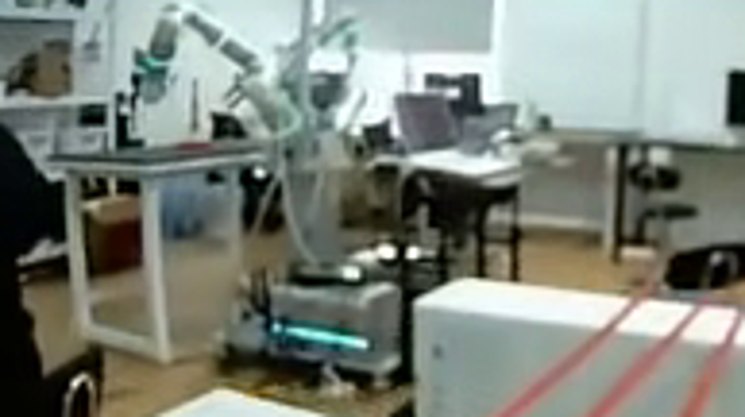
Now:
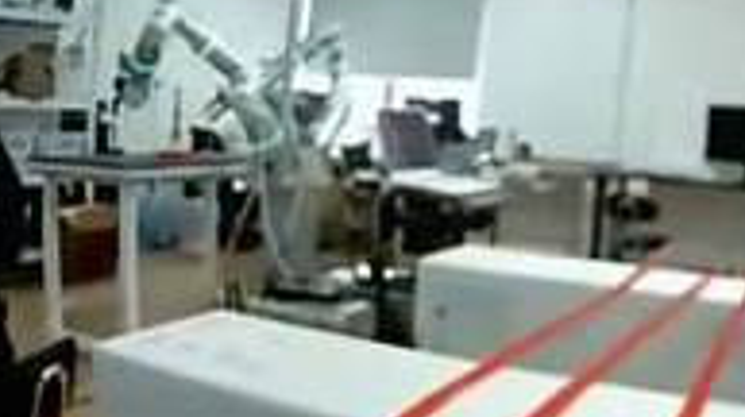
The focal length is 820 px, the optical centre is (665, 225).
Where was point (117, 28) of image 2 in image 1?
[132, 22]
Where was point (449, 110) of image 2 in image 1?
[469, 84]
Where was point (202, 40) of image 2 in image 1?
[216, 33]
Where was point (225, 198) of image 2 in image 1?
[248, 183]
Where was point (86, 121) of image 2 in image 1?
[106, 114]
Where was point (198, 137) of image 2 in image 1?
[219, 122]
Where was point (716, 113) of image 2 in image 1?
[735, 78]
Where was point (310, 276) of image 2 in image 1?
[334, 260]
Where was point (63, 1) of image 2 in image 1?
out of view
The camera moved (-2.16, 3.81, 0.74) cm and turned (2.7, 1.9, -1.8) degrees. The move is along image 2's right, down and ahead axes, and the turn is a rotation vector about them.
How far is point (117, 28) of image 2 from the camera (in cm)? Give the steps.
Same point in image 1: (132, 22)
Lens distortion: too large to triangulate
Depth ≈ 417.1 cm
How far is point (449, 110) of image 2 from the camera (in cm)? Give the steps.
Same point in image 1: (469, 84)
Lens distortion: small
Corrected for the turn = (469, 84) rotated by (-2.7, -1.9, 1.8) degrees = (445, 116)
Shift in y = 116 - 110 = 6 px, too small to triangulate
Depth ≈ 572.5 cm
